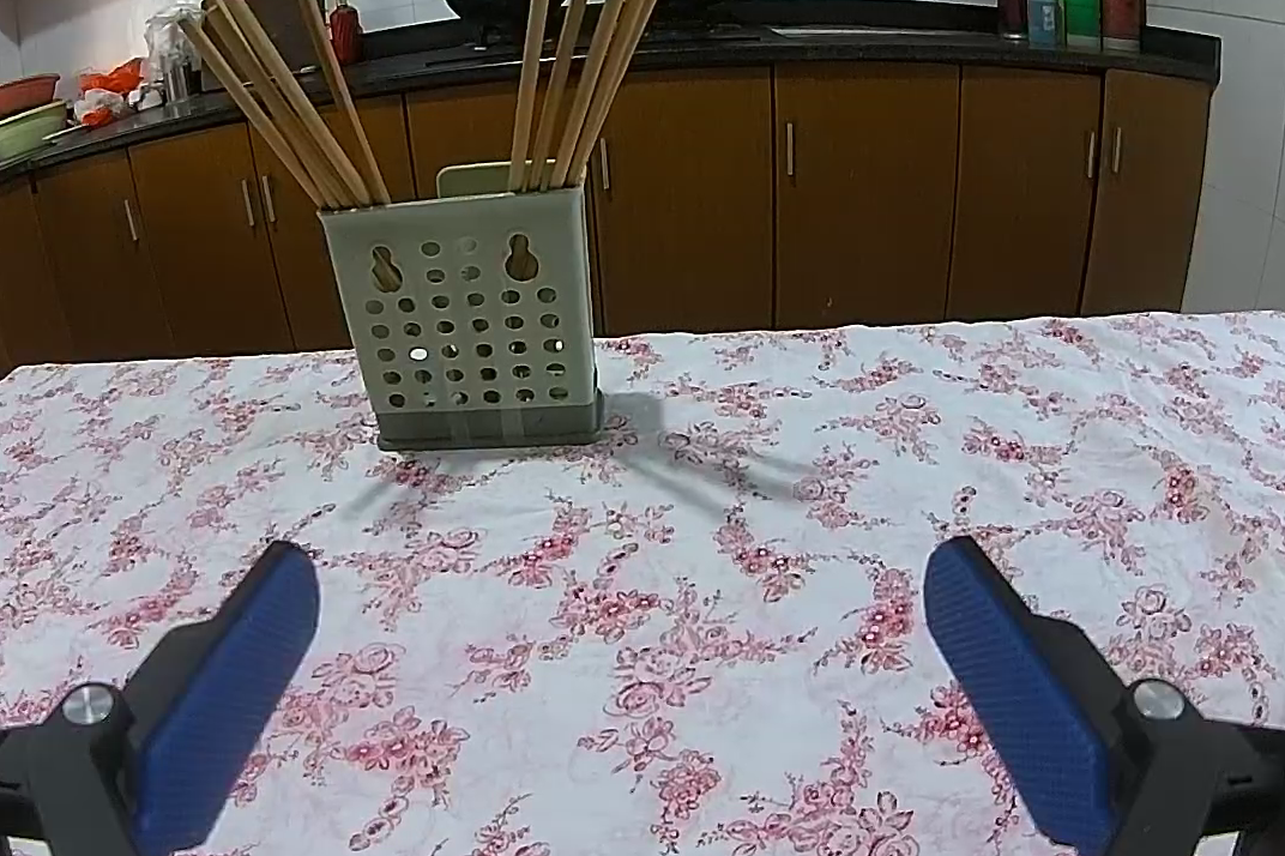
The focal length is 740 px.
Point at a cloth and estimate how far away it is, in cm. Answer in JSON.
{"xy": [625, 799], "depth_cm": 20.3}
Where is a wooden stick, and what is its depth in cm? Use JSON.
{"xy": [518, 166], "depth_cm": 32.1}
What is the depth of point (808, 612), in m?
0.27
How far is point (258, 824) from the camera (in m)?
0.19
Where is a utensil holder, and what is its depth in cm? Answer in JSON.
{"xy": [464, 290], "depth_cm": 35.6}
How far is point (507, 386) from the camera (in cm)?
38.3
